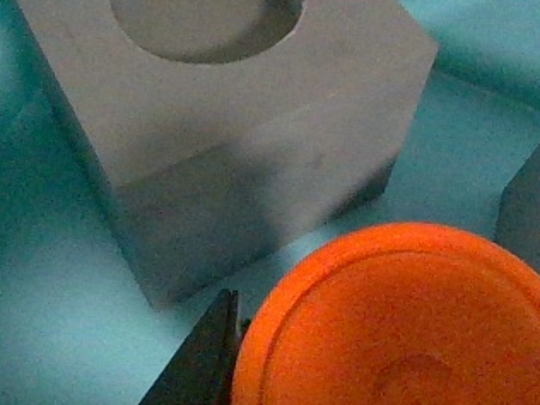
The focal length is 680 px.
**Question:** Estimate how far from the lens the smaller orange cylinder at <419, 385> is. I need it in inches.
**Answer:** I'd say 3.3 in.

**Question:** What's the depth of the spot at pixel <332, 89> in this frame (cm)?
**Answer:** Somewhere near 16.5 cm.

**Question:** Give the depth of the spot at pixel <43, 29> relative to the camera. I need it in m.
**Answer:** Somewhere near 0.169 m.

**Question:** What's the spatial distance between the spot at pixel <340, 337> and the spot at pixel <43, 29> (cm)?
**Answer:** Close to 12.1 cm.

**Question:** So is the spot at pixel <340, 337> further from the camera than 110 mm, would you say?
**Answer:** No.

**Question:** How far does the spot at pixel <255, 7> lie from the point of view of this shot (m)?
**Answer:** 0.186 m, roughly.

